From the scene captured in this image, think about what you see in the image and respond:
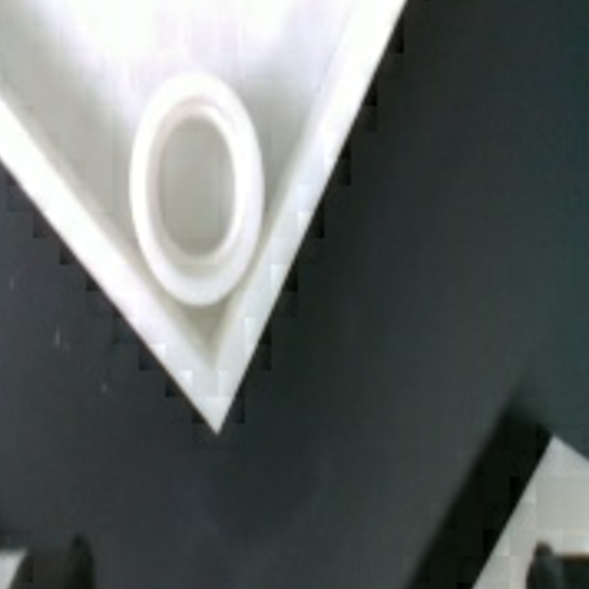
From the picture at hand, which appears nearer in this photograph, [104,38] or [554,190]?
[104,38]

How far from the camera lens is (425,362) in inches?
6.85

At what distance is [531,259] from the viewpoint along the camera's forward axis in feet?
0.588

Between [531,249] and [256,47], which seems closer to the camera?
[256,47]

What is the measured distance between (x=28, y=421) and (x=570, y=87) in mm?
181

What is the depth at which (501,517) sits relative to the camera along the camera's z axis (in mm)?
184

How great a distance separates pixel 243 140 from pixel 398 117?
58mm

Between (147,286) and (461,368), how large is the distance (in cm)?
10.6

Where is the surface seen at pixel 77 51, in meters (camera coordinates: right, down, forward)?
(-0.060, -0.038, 0.145)

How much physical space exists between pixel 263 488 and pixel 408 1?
0.097 metres

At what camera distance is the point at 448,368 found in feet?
0.577

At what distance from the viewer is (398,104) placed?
0.166 metres

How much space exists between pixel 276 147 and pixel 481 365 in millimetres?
81

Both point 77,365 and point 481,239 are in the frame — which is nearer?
point 77,365

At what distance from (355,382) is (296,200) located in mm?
52

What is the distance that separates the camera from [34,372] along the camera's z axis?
0.149 m

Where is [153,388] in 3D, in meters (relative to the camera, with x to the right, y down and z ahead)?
(-0.043, 0.016, 0.157)

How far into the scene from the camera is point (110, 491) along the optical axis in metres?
0.156

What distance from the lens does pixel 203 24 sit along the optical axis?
15.2 centimetres

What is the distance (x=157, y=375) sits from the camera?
15.6 cm

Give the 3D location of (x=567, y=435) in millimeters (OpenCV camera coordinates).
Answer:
(96, 28, 187)
